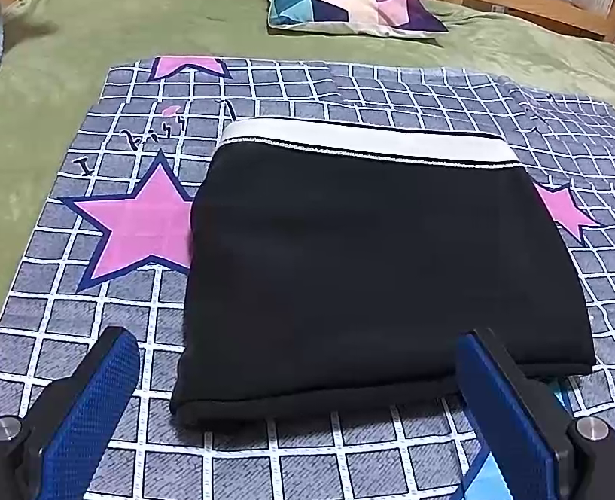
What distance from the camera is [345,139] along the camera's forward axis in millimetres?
425

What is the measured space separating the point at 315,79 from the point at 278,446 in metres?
0.529

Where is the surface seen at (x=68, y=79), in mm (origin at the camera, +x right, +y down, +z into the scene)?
(-353, -245, 587)

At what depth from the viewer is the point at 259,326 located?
0.294 metres

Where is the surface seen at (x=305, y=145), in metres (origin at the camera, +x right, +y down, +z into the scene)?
(-0.001, -0.095, 0.417)

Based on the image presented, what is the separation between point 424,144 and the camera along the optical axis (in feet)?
1.417

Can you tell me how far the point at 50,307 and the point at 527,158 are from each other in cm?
59.3

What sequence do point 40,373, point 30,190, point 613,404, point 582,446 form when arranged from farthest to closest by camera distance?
point 30,190
point 613,404
point 40,373
point 582,446

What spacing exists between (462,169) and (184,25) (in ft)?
2.067

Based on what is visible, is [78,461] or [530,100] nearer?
[78,461]

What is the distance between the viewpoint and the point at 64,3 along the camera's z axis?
0.823 meters

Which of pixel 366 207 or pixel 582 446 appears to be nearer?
pixel 582 446

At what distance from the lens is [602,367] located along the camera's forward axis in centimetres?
35.0

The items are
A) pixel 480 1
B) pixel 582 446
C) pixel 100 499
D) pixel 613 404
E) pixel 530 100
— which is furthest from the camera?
pixel 480 1

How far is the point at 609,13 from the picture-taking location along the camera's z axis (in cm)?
117.9

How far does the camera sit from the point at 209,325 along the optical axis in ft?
0.959

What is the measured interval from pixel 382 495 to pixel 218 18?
853 millimetres

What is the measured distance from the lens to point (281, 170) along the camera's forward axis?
397 mm

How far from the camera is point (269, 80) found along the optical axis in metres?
0.633

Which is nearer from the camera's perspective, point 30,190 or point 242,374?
point 242,374

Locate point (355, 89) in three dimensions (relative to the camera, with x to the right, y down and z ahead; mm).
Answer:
(71, -232, 648)

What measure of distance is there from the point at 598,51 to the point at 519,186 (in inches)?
45.83

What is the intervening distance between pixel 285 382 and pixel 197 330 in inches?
2.64
